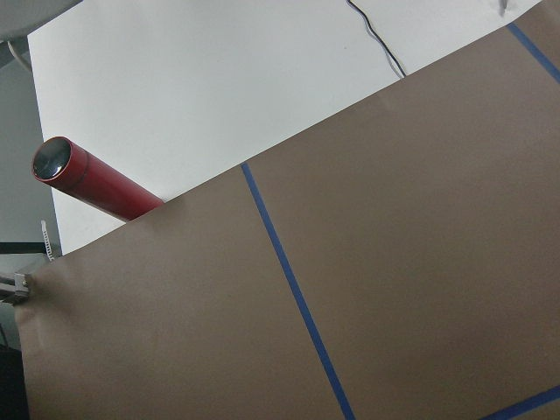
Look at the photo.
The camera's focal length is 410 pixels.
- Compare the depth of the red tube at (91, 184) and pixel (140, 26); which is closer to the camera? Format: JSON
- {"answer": "red tube at (91, 184)"}
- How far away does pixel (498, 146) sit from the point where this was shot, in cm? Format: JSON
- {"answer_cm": 48.6}
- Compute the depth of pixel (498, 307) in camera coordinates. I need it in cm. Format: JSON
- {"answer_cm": 43.0}
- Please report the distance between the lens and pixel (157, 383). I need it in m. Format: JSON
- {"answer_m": 0.506}
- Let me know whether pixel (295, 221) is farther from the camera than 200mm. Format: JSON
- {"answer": true}
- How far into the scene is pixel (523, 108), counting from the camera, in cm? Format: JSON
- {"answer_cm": 49.2}
